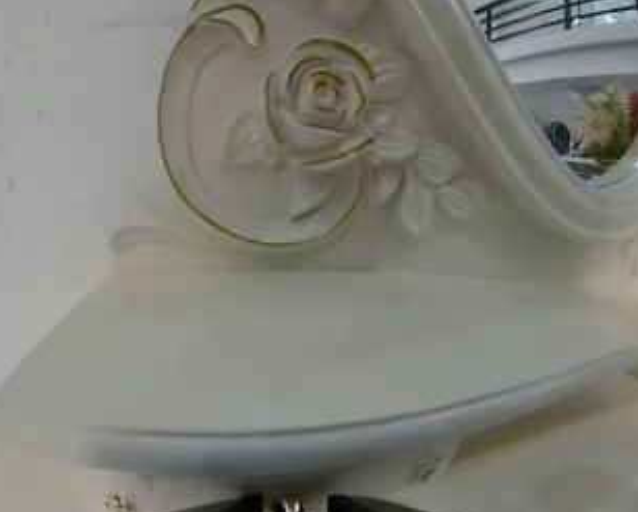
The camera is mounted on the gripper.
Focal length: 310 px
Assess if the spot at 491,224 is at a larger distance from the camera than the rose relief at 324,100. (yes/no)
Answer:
yes
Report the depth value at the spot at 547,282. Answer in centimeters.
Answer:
26.6 centimeters
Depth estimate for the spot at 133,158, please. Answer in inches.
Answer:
7.3 inches
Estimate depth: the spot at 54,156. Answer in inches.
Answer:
6.9 inches
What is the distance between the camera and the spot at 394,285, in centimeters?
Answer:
19.3 centimeters
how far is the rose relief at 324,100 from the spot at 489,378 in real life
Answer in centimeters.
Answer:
14.5 centimeters
